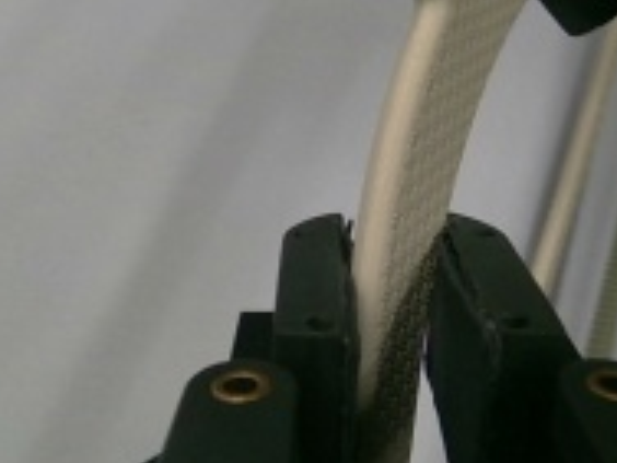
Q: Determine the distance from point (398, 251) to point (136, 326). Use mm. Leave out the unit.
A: 142
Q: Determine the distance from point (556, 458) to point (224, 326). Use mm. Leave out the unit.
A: 148
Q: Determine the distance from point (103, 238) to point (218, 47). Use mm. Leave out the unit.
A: 90
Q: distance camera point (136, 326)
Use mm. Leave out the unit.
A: 216
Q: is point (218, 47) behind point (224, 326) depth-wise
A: yes
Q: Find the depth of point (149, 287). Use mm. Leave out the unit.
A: 222
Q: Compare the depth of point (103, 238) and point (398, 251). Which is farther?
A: point (103, 238)
